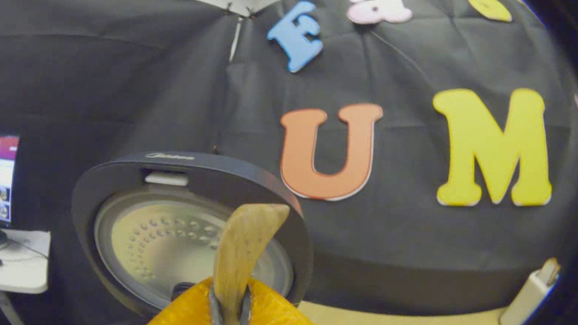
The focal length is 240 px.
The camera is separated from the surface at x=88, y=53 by 70.9 centimeters.
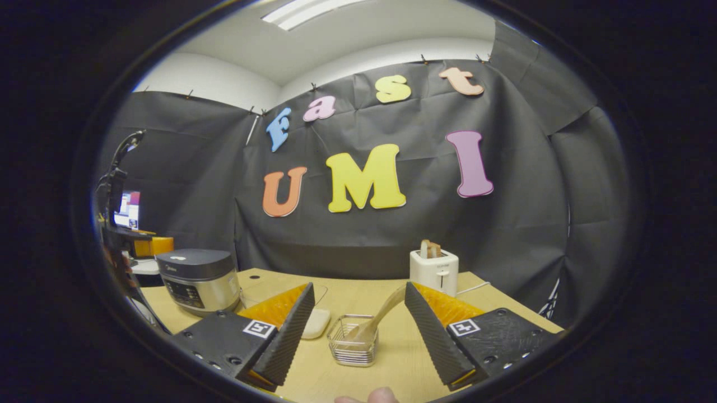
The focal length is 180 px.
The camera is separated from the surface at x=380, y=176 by 74.6 centimeters.
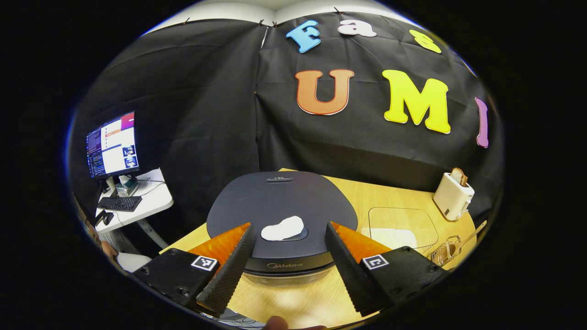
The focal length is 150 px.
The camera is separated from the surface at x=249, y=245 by 11.9 centimeters.
